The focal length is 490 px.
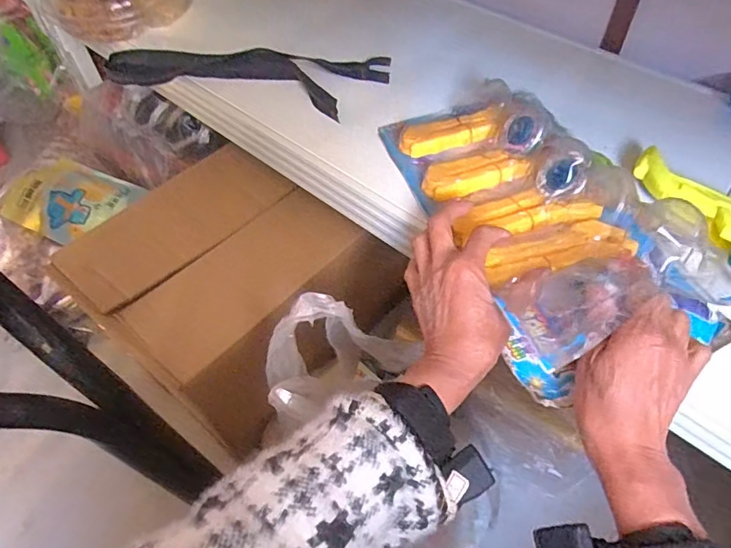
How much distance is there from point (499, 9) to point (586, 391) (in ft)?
1.946

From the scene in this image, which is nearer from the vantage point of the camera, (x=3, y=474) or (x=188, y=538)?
(x=188, y=538)

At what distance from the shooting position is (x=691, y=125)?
21.41 inches

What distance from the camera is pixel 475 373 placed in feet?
1.158

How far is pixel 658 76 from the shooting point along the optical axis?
609 mm

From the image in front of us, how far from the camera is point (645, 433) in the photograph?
301 millimetres

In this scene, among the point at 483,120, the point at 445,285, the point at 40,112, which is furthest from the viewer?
the point at 40,112

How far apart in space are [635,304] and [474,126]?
0.835ft

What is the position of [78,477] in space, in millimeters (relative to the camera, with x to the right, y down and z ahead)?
(-394, 279, 677)

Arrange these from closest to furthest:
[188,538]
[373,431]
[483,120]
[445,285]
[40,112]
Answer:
[188,538], [373,431], [445,285], [483,120], [40,112]

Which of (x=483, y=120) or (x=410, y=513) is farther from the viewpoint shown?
(x=483, y=120)

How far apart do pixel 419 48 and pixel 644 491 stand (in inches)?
22.00

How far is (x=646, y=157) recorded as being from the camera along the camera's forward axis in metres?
0.469

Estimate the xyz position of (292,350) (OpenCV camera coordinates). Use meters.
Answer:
(-0.056, 0.059, 0.378)

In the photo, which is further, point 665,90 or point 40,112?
point 40,112

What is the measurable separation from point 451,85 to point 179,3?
15.92 inches

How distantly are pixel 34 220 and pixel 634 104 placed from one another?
86.2 centimetres

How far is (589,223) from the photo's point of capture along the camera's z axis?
0.436 m

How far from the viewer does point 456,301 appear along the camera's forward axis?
364 mm

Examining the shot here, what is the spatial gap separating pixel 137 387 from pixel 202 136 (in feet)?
1.264

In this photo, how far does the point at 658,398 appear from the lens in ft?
1.015

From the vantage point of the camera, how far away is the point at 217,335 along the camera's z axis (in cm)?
50.9

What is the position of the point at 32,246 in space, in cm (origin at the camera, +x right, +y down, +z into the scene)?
(-51.0, -4.3, 75.5)
